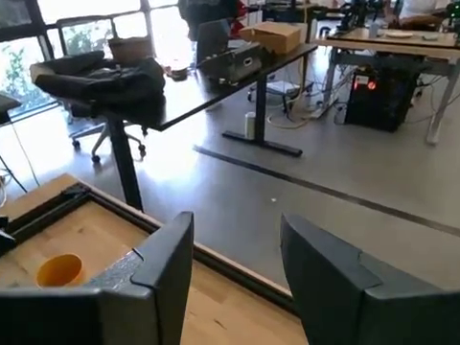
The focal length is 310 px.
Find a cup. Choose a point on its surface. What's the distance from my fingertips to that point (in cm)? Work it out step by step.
Where the fingertips would meet: at (241, 225), depth ≈ 10.9 cm
Cup: at (61, 269), depth ≈ 56.1 cm
Forward = object depth - fingertip depth = 56.1 - 10.9 = 45.2 cm
Right of the fingertips ≈ -28.3 cm
Down from the fingertips ≈ 15.8 cm
Total distance = √(forward² + right² + down²) = √(45.2² + (-28.3)² + 15.8²) = 55.6 cm
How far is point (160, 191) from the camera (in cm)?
222.4
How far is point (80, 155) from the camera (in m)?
2.752
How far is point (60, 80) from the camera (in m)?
1.346
